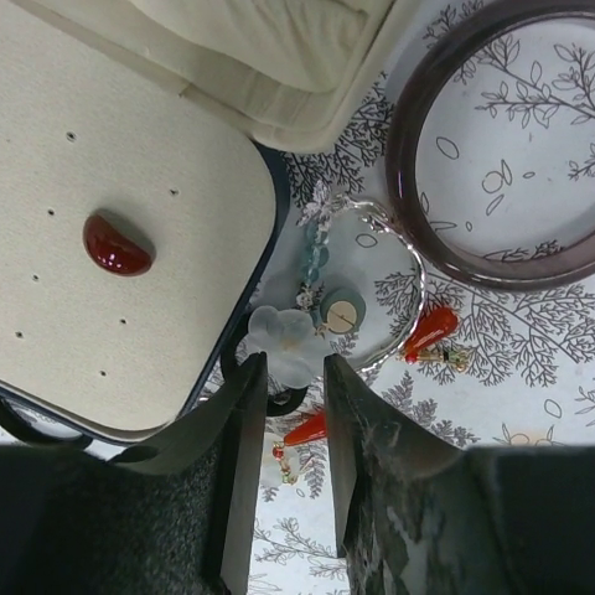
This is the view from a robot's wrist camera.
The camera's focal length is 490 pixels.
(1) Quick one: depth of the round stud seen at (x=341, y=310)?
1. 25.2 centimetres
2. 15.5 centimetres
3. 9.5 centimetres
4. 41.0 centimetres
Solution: 2
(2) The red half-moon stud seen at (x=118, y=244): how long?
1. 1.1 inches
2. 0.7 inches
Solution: 2
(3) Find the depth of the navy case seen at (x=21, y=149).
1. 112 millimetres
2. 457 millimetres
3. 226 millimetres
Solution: 1
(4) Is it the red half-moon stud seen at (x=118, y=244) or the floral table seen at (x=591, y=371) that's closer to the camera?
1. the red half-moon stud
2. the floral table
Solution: 1
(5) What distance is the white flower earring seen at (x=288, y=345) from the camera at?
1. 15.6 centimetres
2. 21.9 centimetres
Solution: 1
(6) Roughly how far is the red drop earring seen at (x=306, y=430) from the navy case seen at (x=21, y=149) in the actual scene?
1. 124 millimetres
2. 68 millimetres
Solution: 1
